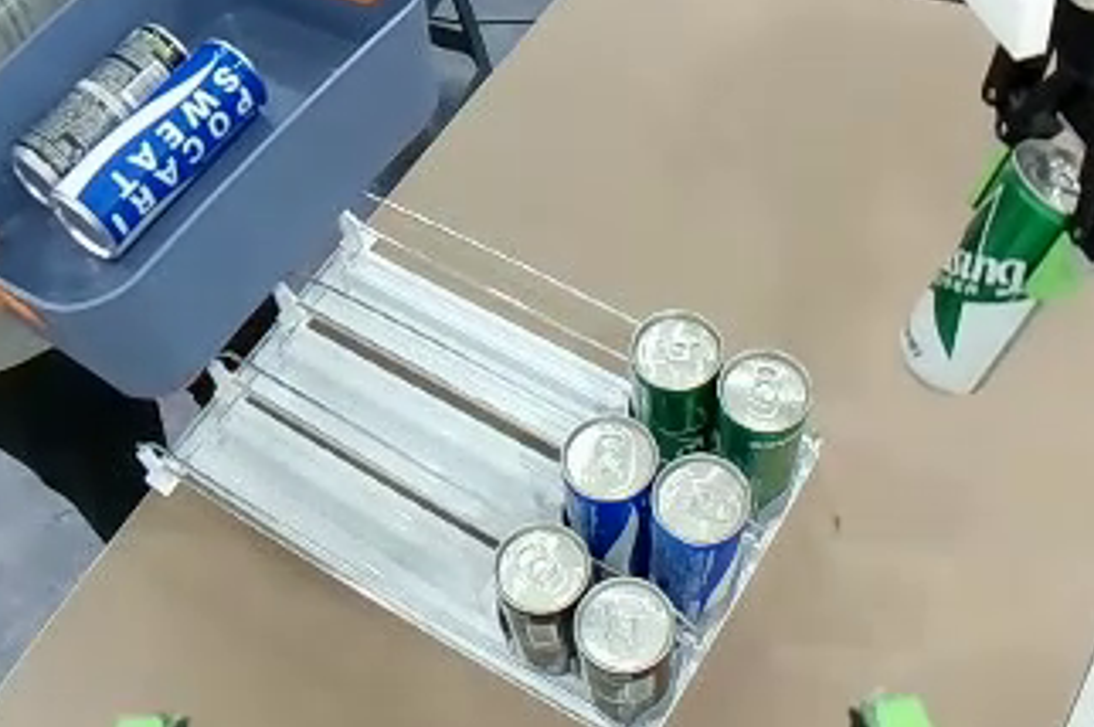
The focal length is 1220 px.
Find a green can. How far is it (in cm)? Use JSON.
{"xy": [766, 399], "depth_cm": 65.1}
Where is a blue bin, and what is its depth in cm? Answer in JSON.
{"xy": [327, 8], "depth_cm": 74.0}
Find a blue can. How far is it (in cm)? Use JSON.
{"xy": [107, 202], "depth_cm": 64.0}
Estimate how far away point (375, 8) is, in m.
0.722
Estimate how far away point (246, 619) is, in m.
0.755
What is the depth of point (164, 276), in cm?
58.5
